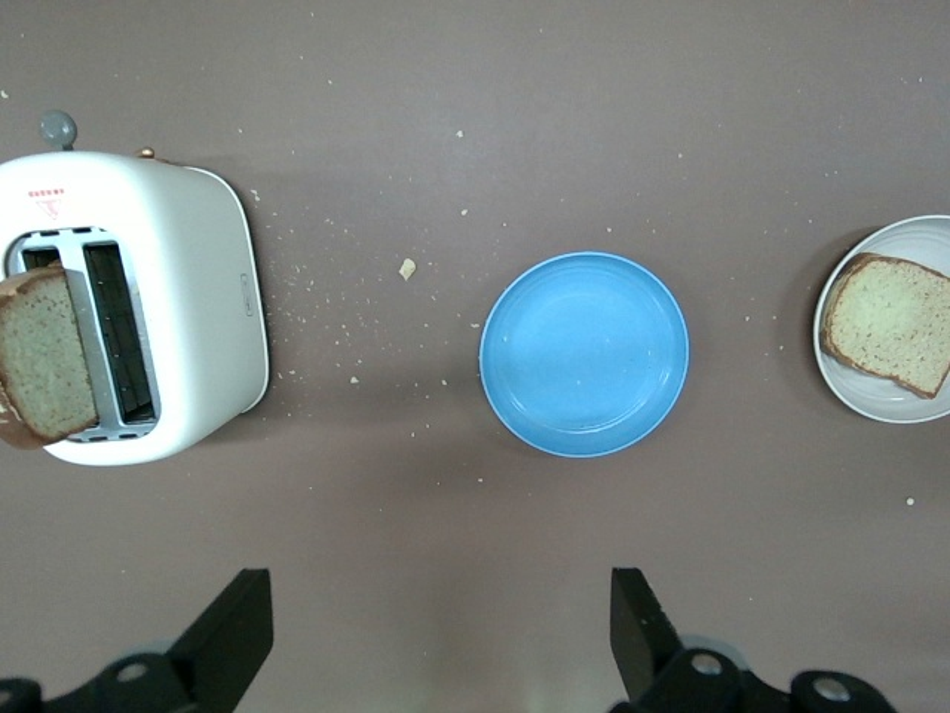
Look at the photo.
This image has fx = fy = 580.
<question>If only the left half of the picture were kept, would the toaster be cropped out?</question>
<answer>no</answer>
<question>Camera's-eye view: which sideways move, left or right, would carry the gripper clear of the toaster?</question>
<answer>right</answer>
